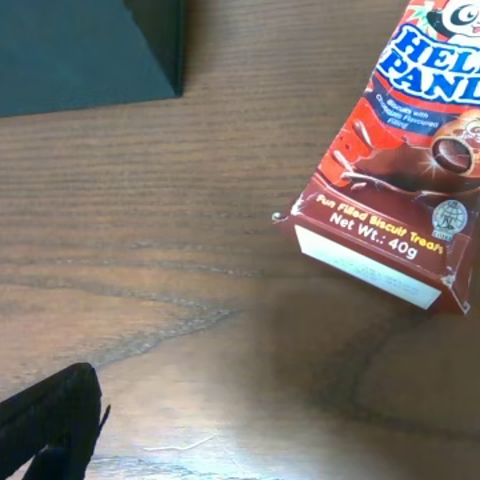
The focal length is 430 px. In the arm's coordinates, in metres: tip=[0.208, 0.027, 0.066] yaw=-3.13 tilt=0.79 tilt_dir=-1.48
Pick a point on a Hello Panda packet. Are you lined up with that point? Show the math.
Hello Panda packet: at (442, 122)
Going straight down, the gripper lands at: (319, 398)
Offset right in the image ≈ 0.045 m
Offset up in the image ≈ 0.089 m
Image right, in the arm's axes = (cos(yaw), sin(yaw)) = (cos(-3.13), sin(-3.13)) = (-1.000, -0.012)
Image up, in the arm's axes = (-sin(yaw), cos(yaw)) = (0.012, -1.000)
Move = offset right × image right + offset up × image up = 0.045 × (-1.000, -0.012) + 0.089 × (0.012, -1.000) = (-0.044, -0.090) m
Goal = tip + move = (0.208, 0.027) + (-0.044, -0.090) = (0.164, -0.063) m
Distance to move = √((-0.044)² + (-0.090)²) = 0.100 m
Lined up (within 0.02 m)? 0.100 ≥ 0.02, so no
